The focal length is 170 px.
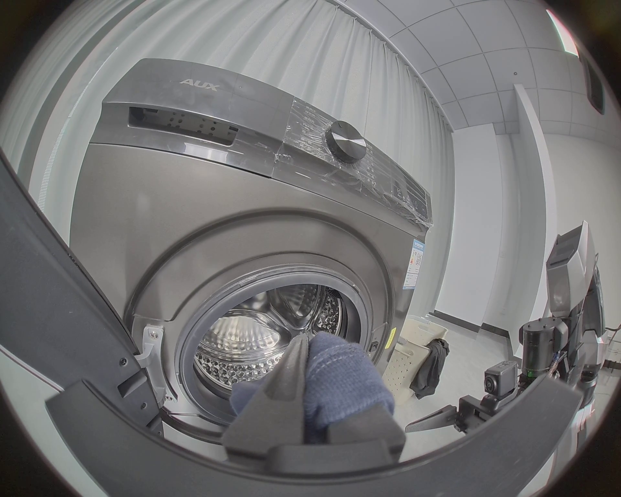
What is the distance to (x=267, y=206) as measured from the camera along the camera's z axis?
0.562 ft

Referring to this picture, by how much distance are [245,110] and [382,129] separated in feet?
4.373

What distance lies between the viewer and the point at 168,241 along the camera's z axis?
13.0 centimetres

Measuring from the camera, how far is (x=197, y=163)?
13.1 cm

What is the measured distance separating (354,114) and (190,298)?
128.7 cm

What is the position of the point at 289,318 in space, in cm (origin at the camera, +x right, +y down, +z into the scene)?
(-7.3, 24.5, 55.3)

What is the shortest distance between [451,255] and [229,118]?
2709 millimetres

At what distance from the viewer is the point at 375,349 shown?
327 millimetres

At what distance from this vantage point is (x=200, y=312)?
0.154 meters

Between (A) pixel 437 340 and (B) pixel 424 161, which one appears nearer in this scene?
(A) pixel 437 340

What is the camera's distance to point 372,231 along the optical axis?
252 mm

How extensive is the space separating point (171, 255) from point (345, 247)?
21.8 centimetres

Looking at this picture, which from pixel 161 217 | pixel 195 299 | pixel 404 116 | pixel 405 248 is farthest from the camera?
pixel 404 116

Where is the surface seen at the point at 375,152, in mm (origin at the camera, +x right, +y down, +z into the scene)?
(105, -155, 242)

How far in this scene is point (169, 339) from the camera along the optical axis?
0.465 feet

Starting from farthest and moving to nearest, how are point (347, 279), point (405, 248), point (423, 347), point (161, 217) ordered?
1. point (423, 347)
2. point (405, 248)
3. point (347, 279)
4. point (161, 217)

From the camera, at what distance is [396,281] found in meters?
0.311

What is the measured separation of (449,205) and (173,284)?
270.6 centimetres

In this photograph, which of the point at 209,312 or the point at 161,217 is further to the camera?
the point at 209,312

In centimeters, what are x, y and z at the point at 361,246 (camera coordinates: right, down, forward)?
(7.9, -0.2, 25.6)

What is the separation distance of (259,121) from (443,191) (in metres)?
2.389

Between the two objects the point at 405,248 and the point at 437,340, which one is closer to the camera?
the point at 405,248

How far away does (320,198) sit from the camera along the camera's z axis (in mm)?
199
